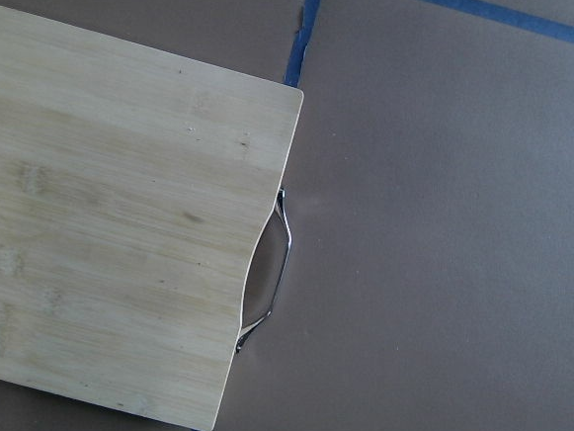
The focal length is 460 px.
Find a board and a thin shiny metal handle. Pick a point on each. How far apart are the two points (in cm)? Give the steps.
Board: at (114, 166), depth ≈ 29.9 cm
Thin shiny metal handle: at (279, 211), depth ≈ 31.5 cm
Difference in the image plane ≈ 11.3 cm
Depth difference = 31.5 - 29.9 = 1.6 cm
Distance = sqrt(difference in the image plane^2 + depth difference^2) = sqrt(11.3^2 + 1.6^2) = 11.4 cm
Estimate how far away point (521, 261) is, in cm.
32.2
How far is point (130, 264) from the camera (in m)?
0.30
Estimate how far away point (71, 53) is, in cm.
29.4
